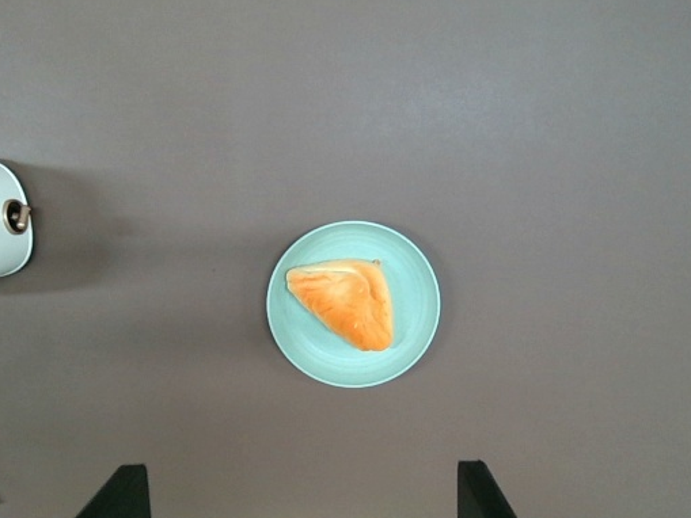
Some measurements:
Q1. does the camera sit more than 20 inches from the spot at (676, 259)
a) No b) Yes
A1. b

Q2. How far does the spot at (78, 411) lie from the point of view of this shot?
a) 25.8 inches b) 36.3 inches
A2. a

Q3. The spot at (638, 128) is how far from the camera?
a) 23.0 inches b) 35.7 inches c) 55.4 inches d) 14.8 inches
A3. a

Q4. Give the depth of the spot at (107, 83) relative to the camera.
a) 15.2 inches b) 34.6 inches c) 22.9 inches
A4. c

